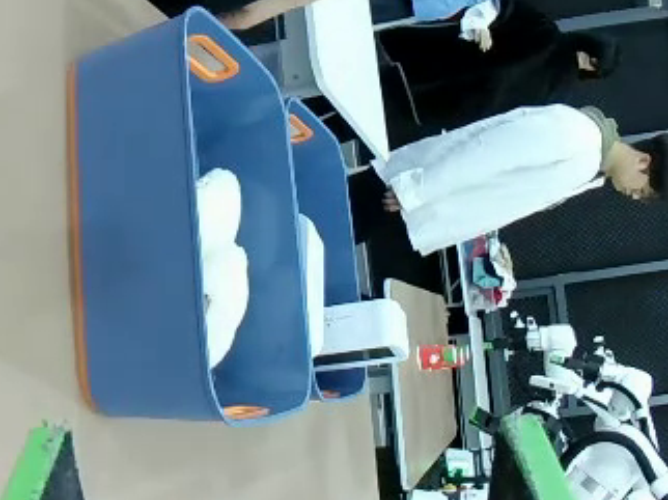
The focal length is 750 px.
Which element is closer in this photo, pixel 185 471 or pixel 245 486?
pixel 185 471

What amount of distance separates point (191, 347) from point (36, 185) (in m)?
0.144

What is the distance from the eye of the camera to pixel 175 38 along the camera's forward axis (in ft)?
1.520

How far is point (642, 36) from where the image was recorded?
4294 mm

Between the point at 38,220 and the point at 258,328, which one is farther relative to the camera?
the point at 258,328

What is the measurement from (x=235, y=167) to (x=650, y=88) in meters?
4.280

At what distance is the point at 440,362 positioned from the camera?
2.509 meters

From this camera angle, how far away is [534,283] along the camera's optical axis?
4.567m

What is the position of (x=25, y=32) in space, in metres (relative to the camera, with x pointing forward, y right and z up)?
(0.450, -0.201, 0.143)

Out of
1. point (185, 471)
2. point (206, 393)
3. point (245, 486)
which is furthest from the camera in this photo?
point (245, 486)

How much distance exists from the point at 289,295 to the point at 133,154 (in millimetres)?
207

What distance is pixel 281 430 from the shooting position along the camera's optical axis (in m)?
0.792

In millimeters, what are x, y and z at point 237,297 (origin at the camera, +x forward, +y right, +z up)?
(572, -74, -37)

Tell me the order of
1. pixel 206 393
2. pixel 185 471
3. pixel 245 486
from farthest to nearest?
pixel 245 486 → pixel 185 471 → pixel 206 393

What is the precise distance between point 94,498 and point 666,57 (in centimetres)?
460.0

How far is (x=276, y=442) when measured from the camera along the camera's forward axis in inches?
30.32

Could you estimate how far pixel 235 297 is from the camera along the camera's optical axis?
0.566 m

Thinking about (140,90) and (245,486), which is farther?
(245,486)

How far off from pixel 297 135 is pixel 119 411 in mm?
406

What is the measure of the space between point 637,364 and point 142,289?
4481 mm

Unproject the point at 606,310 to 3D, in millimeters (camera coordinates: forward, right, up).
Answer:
(4436, 1686, -372)

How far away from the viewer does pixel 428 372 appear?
251.8 cm

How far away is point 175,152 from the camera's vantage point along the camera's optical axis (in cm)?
45.0
